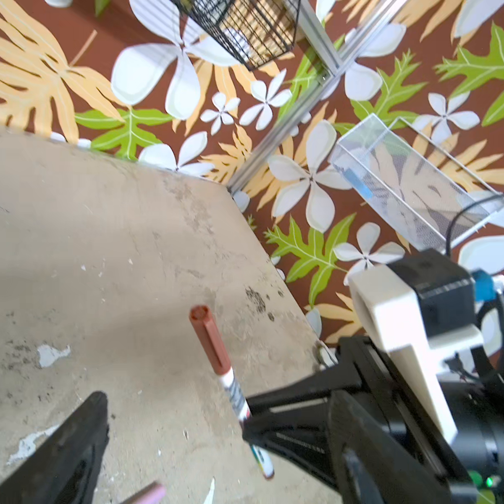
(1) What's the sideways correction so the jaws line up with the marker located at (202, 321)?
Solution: left 0.009 meters
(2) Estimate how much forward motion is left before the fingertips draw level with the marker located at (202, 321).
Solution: around 0.056 meters
